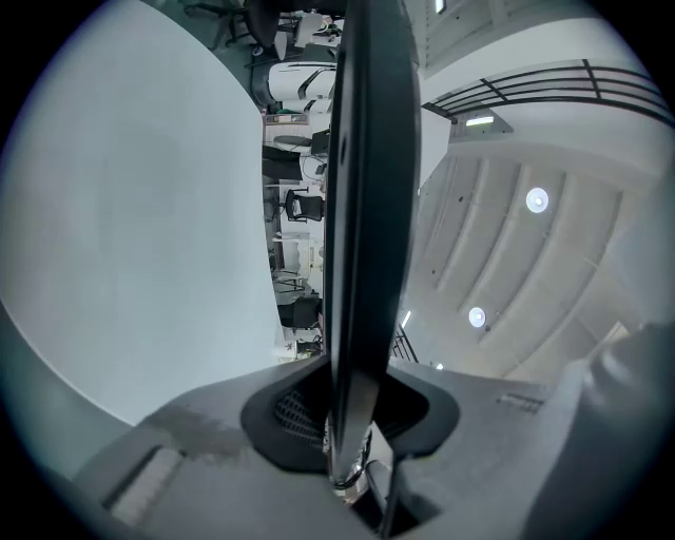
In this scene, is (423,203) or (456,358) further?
(423,203)

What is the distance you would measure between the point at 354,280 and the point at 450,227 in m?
6.763

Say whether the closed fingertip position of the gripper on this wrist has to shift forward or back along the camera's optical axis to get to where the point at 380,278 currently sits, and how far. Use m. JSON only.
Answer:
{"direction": "back", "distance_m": 0.048}

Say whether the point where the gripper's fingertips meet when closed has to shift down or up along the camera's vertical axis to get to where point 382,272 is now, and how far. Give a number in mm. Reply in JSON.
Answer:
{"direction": "up", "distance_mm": 54}

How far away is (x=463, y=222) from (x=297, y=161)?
567.3 cm

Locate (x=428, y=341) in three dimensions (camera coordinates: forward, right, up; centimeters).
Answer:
(602.9, 372.8, -291.2)

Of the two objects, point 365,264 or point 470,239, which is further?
point 470,239

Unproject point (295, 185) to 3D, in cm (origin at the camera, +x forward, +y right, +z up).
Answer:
(252.1, -80.7, 155.6)

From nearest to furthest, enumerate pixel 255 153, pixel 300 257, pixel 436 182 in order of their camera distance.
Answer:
pixel 255 153 < pixel 300 257 < pixel 436 182

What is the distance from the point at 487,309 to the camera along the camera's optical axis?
3934 millimetres

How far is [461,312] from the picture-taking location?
4850 mm

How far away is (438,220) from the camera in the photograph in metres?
5.680

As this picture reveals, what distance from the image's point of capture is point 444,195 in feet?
17.107

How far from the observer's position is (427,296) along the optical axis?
6351 mm

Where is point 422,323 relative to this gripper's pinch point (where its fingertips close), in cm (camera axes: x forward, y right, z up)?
(635.5, 357.6, -216.6)

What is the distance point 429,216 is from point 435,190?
1135mm

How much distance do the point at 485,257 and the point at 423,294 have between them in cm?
307.8

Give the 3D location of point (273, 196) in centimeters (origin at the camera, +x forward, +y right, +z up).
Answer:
(268.3, -128.0, 144.8)

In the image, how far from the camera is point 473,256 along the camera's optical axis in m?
4.473

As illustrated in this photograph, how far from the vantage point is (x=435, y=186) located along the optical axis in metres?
5.560

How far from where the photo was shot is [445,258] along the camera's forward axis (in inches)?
217.06

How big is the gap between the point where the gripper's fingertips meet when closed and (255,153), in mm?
540

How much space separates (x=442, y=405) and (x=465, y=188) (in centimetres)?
670.4

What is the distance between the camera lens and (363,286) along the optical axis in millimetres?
63

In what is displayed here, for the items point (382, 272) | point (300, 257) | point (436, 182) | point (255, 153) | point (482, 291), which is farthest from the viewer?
point (436, 182)

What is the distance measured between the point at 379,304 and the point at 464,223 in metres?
6.460

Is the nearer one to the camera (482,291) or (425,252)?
(482,291)
